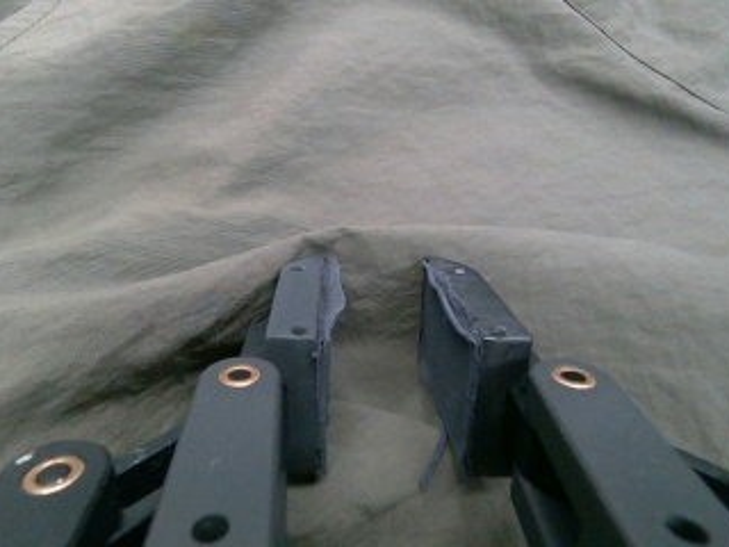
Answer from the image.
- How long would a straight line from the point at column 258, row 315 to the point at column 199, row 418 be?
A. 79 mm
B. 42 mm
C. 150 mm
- B
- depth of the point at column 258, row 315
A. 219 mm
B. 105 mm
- B
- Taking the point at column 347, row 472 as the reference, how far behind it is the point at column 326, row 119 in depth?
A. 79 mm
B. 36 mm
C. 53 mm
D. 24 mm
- A
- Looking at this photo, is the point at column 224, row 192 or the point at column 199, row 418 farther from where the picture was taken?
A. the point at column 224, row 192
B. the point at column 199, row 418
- A
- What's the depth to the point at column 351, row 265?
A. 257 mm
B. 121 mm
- B
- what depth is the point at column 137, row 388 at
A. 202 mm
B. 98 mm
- B
